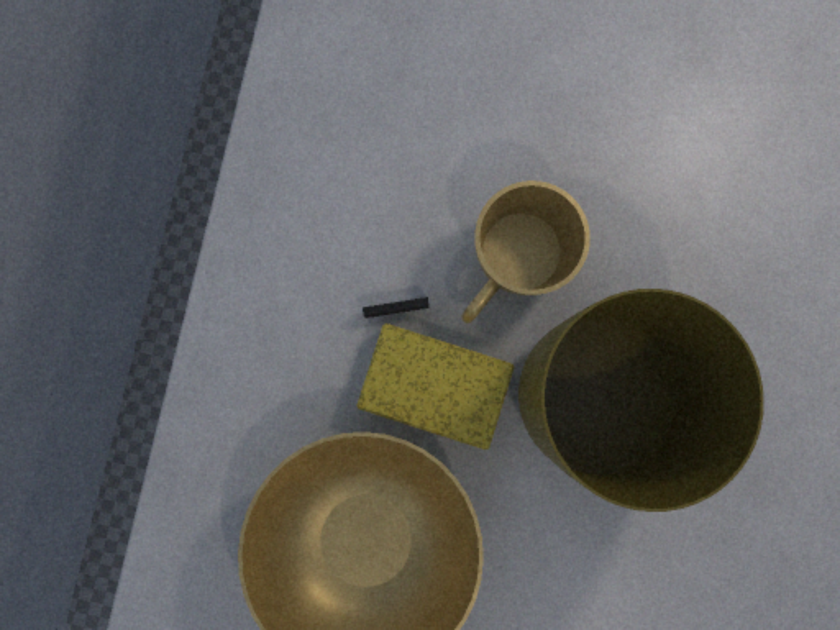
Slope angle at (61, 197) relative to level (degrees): 90°
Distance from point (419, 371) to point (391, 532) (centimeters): 13 cm
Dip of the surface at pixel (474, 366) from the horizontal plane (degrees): 0°
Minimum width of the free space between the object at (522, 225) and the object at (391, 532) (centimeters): 10 cm
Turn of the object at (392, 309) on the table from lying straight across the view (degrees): 9°
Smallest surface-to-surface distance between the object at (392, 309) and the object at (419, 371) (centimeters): 1 cm
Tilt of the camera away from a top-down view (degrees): 5°
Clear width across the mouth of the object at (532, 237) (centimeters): 8 cm
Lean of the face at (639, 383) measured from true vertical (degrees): 90°
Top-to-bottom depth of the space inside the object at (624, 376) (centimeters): 15 cm
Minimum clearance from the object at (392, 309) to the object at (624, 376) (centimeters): 9 cm
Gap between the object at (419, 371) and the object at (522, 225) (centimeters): 2 cm
